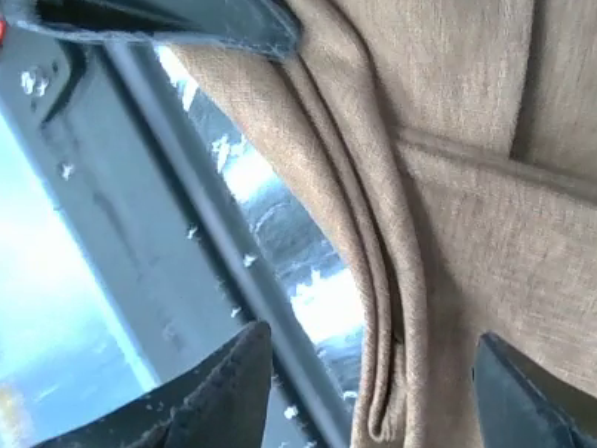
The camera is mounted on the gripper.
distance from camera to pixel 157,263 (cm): 35
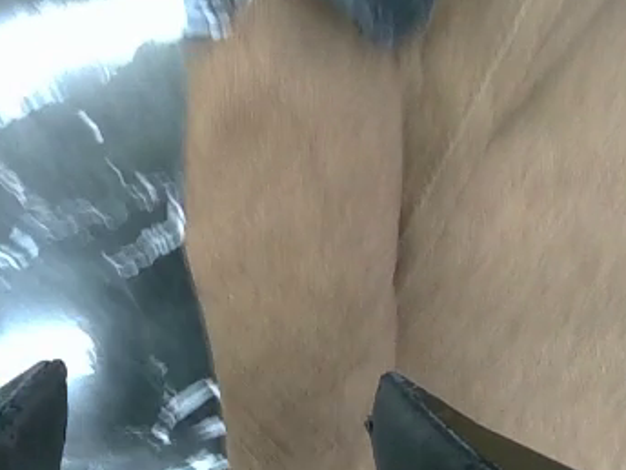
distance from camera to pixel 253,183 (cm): 17
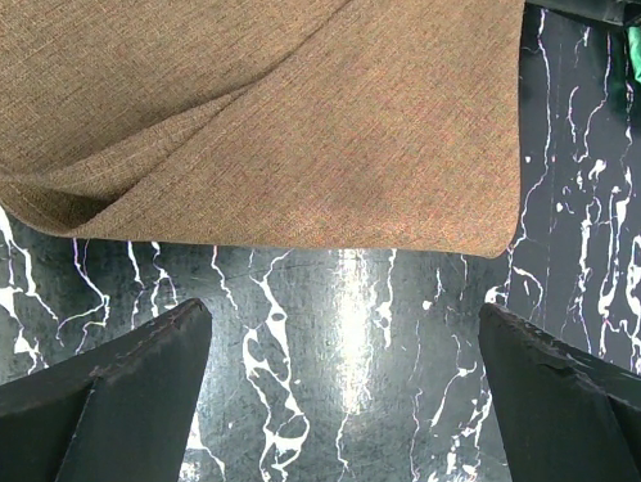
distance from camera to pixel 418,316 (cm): 30
